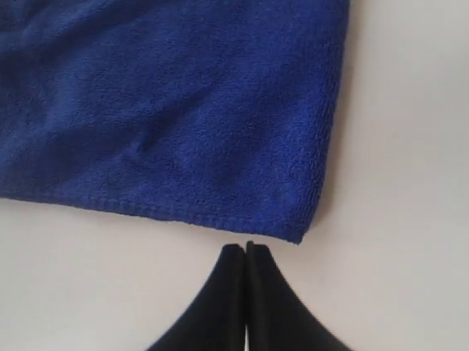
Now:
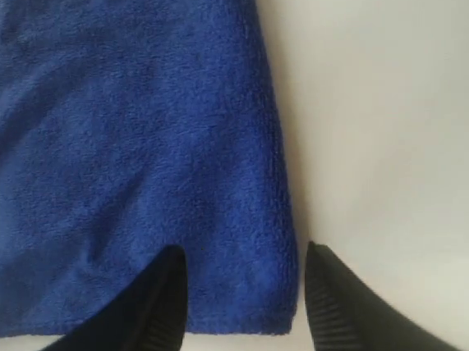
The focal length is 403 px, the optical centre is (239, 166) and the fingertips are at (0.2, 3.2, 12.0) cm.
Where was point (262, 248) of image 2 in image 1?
[296, 173]
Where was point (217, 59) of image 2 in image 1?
[308, 10]
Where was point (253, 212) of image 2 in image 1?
[296, 143]
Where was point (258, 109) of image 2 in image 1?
[328, 60]
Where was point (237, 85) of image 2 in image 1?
[319, 36]
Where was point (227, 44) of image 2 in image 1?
[321, 1]
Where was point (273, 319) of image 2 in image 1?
[292, 228]
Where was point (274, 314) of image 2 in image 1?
[294, 224]
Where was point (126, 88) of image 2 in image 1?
[218, 13]
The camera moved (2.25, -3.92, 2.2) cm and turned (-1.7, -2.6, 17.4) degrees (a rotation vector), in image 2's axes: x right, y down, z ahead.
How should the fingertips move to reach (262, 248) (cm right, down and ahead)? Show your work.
Same point in image 1: (296, 173)
Lens distortion: small
Corrected for the turn = (296, 173) rotated by (1.7, 2.6, -17.4) degrees = (312, 141)
Disparity in y = 141 − 248 = -107 px
Pixels from centre = 141 − 166 = -25 px
Depth = (focal length × move down − pixels from centre × move ahead) ÷ disparity = (403 × (-3.92) − (-25) × 2.2) ÷ (-107) = (-1579.76 − (-55)) ÷ (-107) = -1524.76 ÷ (-107) = 14.3 cm
Right of the camera = (x − centre x) × depth ÷ focal length = (262 − 239) × 14.3 ÷ 403 = 0.8 cm
Down from the camera = (y − centre y) × depth ÷ focal length = (248 − 166) × 14.3 ÷ 403 = 2.9 cm
Offset = (right, down, depth) − fingertips = (0.8, 2.9, 14.3) − (0.2, 3.2, 12.0) = (0.6, -0.3, 2.3) cm
Between the fingers? no
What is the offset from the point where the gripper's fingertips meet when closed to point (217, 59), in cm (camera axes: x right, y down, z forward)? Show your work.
Same point in image 1: (308, 10)
Lens distortion: small
Corrected for the turn = (308, 10) rotated by (1.7, 2.6, -17.4) degrees = (275, -21)
Disparity in y = -21 − 59 = -80 px
Pixels from centre = -21 − 166 = -187 px
Depth = (focal length × move down − pixels from centre × move ahead) ÷ disparity = (403 × (-3.92) − (-187) × 2.2) ÷ (-80) = (-1579.76 − (-411.4)) ÷ (-80) = -1168.36 ÷ (-80) = 14.6 cm
Right of the camera = (x − centre x) × depth ÷ focal length = (217 − 239) × 14.6 ÷ 403 = -0.8 cm
Down from the camera = (y − centre y) × depth ÷ focal length = (59 − 166) × 14.6 ÷ 403 = -3.9 cm
Offset = (right, down, depth) − fingertips = (-0.8, -3.9, 14.6) − (0.2, 3.2, 12.0) = (-1.0, -7.1, 2.6) cm
Between the fingers? no
